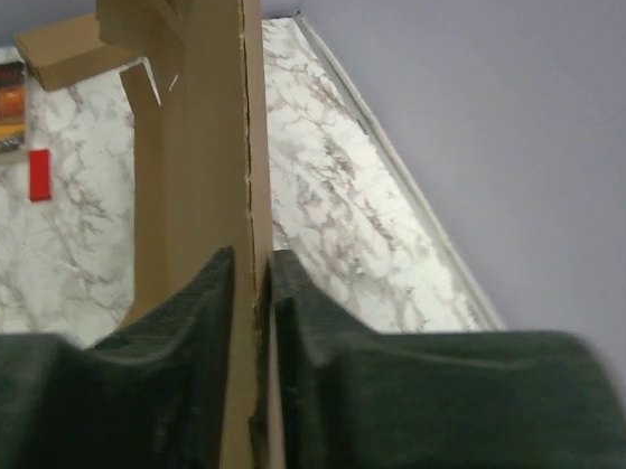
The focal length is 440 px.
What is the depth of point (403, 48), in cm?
74.1
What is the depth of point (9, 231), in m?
0.606
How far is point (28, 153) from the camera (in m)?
0.663
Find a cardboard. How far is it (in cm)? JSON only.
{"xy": [64, 54], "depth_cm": 73.1}
